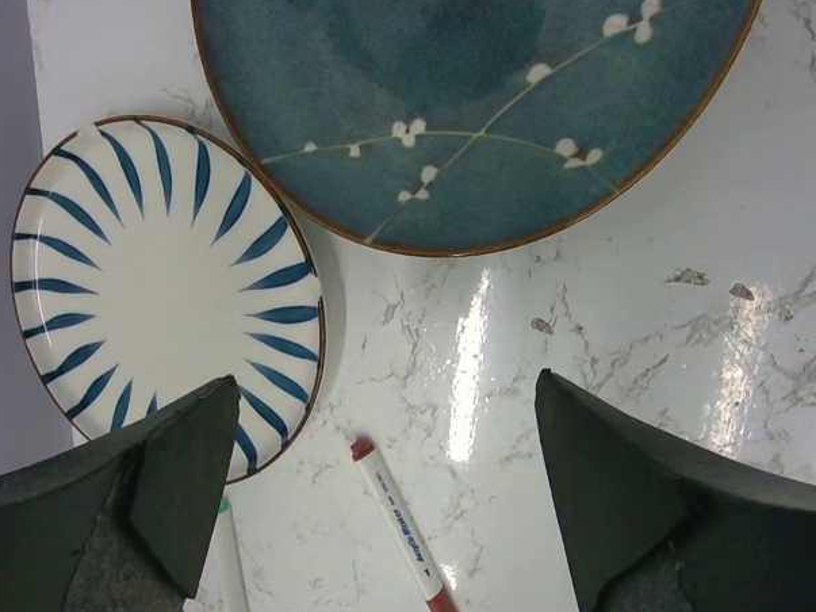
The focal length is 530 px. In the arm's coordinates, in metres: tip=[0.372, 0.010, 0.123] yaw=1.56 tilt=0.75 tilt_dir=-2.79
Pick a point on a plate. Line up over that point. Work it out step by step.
Plate: pixel (164, 276)
Where the gripper would land: (460, 320)
Error right in the image ≈ -0.164 m
Error up in the image ≈ 0.017 m
Image right, in the arm's axes = (cos(yaw), sin(yaw)) = (cos(1.56), sin(1.56)) = (0.011, 1.000)
Image up, in the arm's axes = (-sin(yaw), cos(yaw)) = (-1.000, 0.011)
Move = error right × image right + error up × image up = -0.164 × (0.011, 1.000) + 0.017 × (-1.000, 0.011) = (-0.019, -0.164) m
Target = tip + move = (0.372, 0.010) + (-0.019, -0.164) = (0.353, -0.154) m
Length of the move = √((-0.019)² + (-0.164)²) = 0.165 m
Already lined up (within 0.02 m)? 0.165 ≥ 0.02, so no
